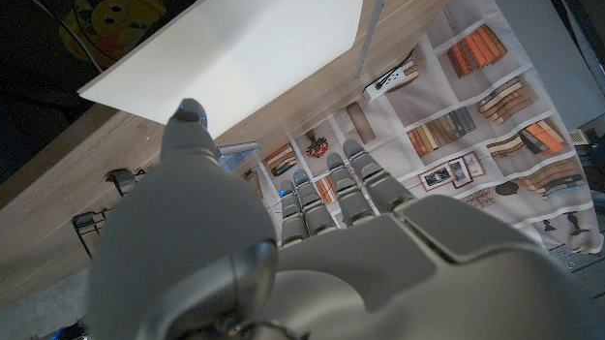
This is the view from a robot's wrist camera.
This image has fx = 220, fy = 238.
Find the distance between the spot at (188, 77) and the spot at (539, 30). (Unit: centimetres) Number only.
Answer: 201.6
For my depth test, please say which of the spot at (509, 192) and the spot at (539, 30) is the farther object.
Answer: spot at (539, 30)
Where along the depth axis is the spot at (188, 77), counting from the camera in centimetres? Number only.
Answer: 22.7
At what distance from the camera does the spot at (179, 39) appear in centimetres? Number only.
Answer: 18.1
